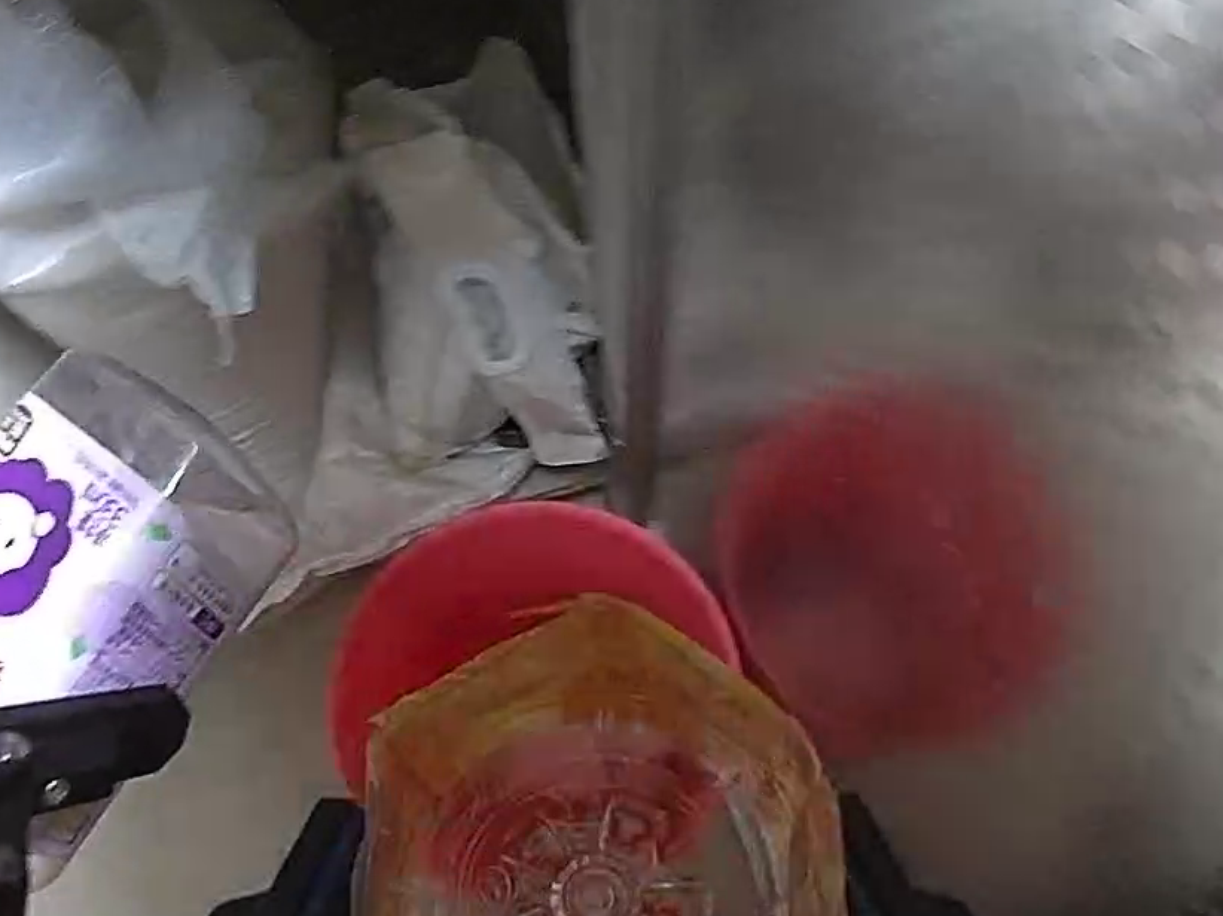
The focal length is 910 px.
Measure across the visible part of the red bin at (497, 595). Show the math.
Real size ≈ 21.1 cm
Edges: (330, 678), (693, 567)
Size in the image = √((693 - 330)² + (678 - 567)²) = 380 px
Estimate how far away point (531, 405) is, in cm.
57.3
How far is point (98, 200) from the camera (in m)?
0.345
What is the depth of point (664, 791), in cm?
9.9
